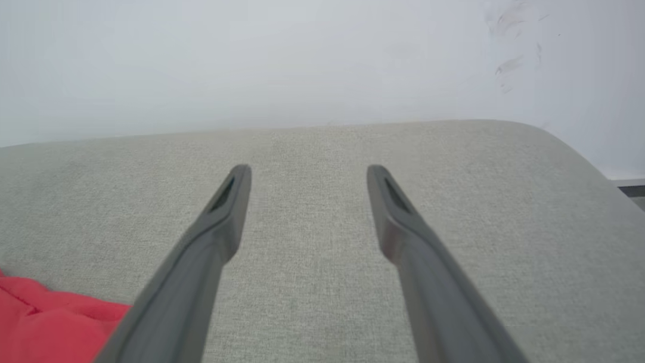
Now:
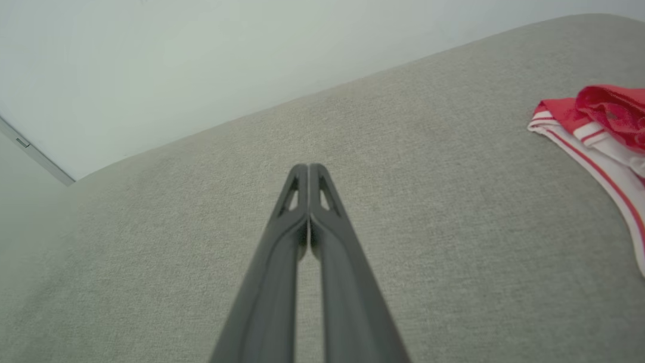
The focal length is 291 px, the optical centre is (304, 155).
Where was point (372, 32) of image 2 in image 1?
[336, 81]
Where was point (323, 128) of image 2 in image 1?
[262, 182]
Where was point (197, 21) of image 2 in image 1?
[155, 16]
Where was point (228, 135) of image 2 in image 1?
[157, 156]
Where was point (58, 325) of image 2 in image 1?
out of view
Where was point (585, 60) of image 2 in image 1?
[519, 179]
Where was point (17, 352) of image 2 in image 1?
out of view
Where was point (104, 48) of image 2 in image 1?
[38, 13]
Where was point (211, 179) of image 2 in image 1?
[121, 211]
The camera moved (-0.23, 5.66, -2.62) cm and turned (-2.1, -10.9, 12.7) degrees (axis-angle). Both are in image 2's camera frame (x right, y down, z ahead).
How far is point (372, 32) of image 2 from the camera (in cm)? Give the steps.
Match in image 1: (336, 81)
Lens distortion: small
With the camera's turn undone = (336, 81) rotated by (2.1, 10.9, -12.7) degrees = (375, 55)
Disparity in y = 55 - 32 = 23 px
Pixels from centre = 55 - 155 = -100 px
Depth = (focal length · move down - pixels from centre · move ahead) / disparity = (291 · 5.66 - (-100) · (-2.62)) / 23 = (1647.06 - 262) / 23 = 1385.06 / 23 = 60.2 cm
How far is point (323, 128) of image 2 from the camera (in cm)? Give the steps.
Match in image 1: (262, 182)
Lens distortion: small
With the camera's turn undone = (262, 182) rotated by (2.1, 10.9, -12.7) degrees = (323, 174)
Disparity in y = 174 - 128 = 46 px
Pixels from centre = 174 - 155 = 19 px
Depth = (focal length · move down - pixels from centre · move ahead) / disparity = (291 · 5.66 - 19 · (-2.62)) / 46 = (1647.06 - (-49.78)) / 46 = 1696.84 / 46 = 36.9 cm
